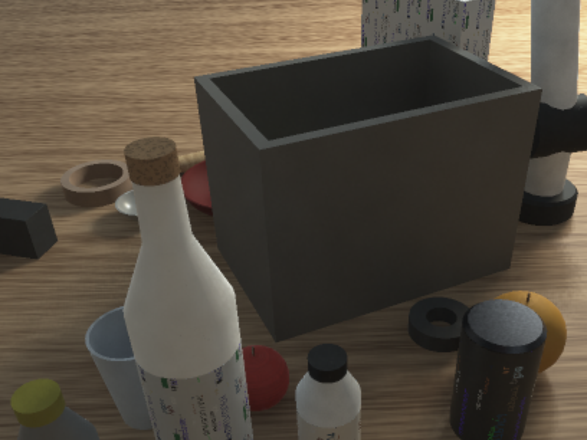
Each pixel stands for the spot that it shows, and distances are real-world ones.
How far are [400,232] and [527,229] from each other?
0.837 feet

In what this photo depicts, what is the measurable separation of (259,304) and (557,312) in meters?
0.302

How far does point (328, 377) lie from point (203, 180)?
535 millimetres

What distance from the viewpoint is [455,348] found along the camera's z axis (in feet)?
2.190

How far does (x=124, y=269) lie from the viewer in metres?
0.822

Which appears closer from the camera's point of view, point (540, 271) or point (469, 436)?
point (469, 436)

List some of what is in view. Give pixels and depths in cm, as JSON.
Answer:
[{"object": "bottle", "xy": [186, 342], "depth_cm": 43.0}, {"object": "box", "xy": [9, 226], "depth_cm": 83.2}, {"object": "can", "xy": [495, 373], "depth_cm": 50.9}]

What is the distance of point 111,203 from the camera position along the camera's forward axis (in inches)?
37.85

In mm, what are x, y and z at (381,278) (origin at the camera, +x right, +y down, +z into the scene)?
(95, 62, 710)

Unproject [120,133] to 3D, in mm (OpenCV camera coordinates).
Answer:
(-293, -146, 1169)

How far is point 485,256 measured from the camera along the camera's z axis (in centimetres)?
75.9

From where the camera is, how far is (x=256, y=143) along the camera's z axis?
59.1 cm

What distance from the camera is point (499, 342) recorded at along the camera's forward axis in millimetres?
501

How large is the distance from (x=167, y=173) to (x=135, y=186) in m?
0.022

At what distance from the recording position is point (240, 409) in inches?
19.38

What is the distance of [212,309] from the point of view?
435 millimetres

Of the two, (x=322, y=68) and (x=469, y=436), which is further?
(x=322, y=68)

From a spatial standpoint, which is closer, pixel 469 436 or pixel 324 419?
pixel 324 419
